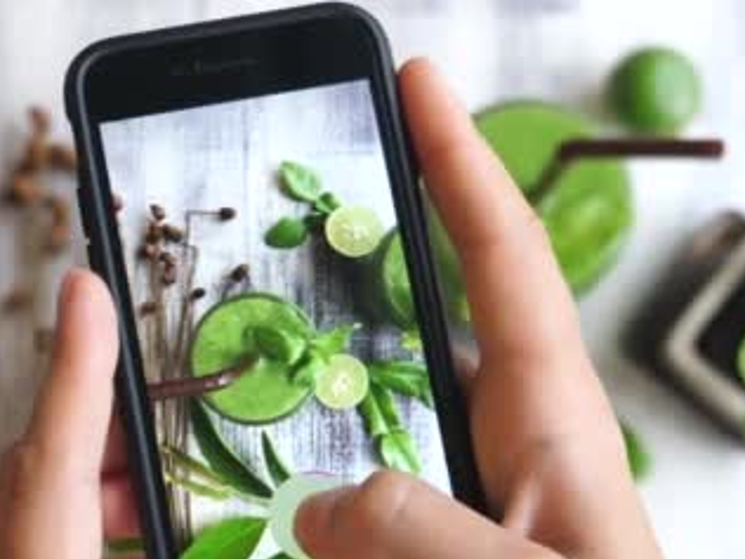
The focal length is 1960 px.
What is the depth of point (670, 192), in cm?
97.9
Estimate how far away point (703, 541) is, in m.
0.97
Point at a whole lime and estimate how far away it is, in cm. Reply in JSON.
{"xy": [656, 90], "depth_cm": 95.9}
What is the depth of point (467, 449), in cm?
80.8
